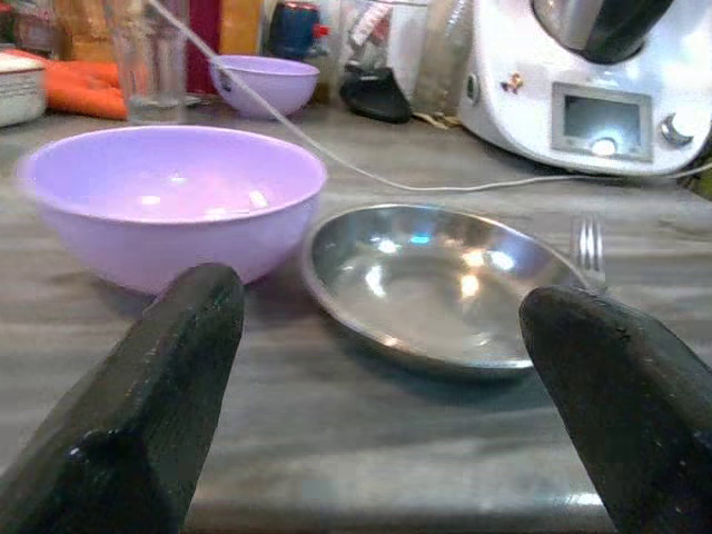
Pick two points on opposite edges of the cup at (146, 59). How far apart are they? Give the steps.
Real size ≈ 6.3 cm
Opposite edges: (118, 66), (185, 52)
Size in pixels = √((185 − 118)² + (66 − 52)²) = 68 px
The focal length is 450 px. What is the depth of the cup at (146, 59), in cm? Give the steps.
Depth = focal length × real size / size in pixels = 450 × 6.3 / 68 = 41.7 cm
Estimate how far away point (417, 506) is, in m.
0.160
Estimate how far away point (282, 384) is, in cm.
20.0
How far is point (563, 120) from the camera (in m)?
0.512
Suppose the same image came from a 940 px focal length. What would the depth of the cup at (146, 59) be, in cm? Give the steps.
Depth = focal length × real size / size in pixels = 940 × 6.3 / 68 = 87.1 cm
